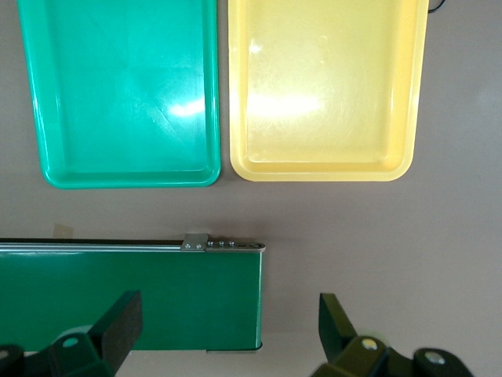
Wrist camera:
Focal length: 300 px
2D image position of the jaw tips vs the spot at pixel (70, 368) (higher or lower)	higher
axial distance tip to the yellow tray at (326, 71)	0.299 m
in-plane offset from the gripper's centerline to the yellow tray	0.121 m right, 0.199 m up
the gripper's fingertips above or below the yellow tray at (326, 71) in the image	below
